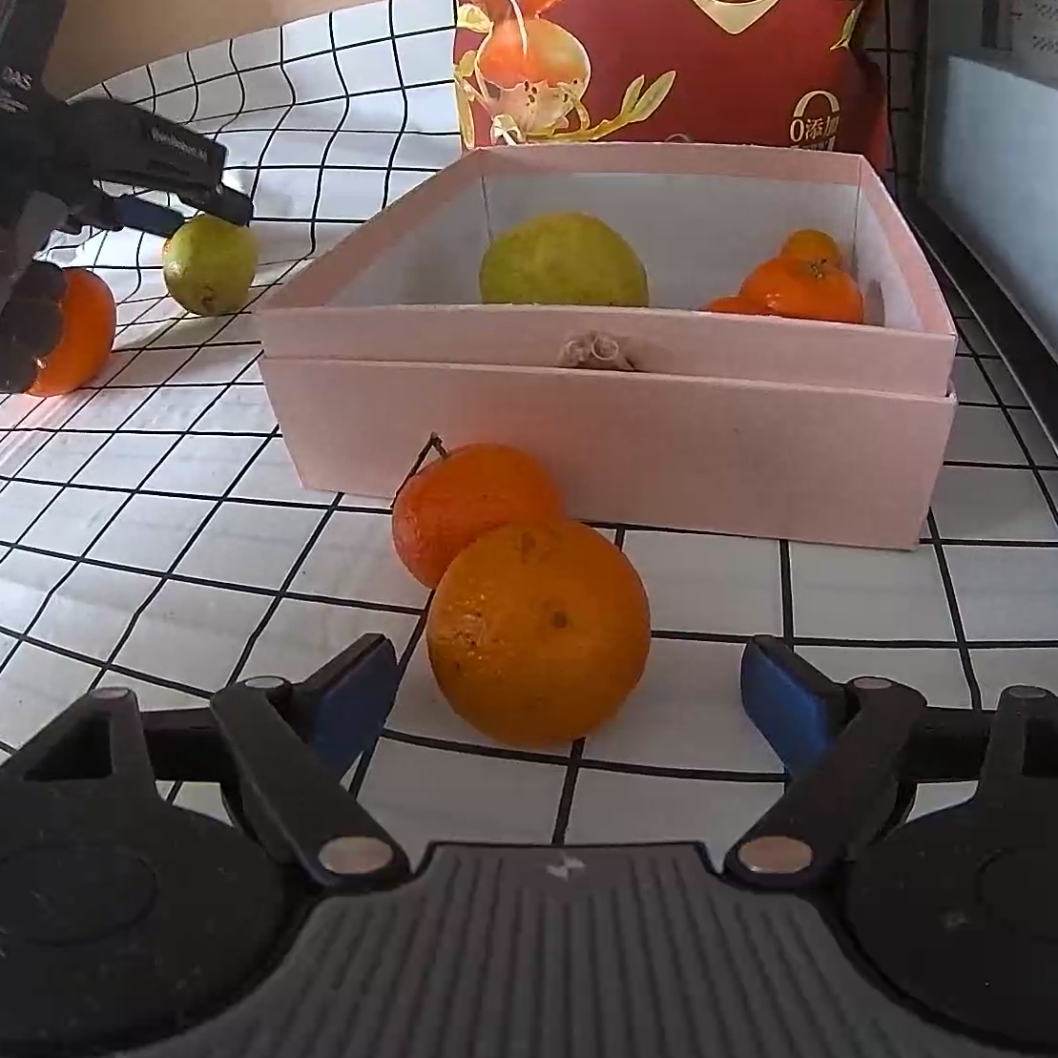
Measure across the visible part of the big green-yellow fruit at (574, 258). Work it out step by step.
Actual size ≈ 5.8 cm
Edge pixels: (484, 256), (640, 260)
Size in pixels = √((640 − 484)² + (260 − 256)²) = 156 px
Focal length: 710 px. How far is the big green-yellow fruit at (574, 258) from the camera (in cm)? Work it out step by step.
Depth = focal length × actual size ÷ size in pixels = 710 × 5.8 ÷ 156 = 26.4 cm
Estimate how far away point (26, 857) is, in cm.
4.4
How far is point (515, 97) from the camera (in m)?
0.348
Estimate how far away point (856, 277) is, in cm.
31.5
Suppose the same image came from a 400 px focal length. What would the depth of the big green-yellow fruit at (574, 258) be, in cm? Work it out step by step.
Depth = focal length × actual size ÷ size in pixels = 400 × 5.8 ÷ 156 = 14.9 cm
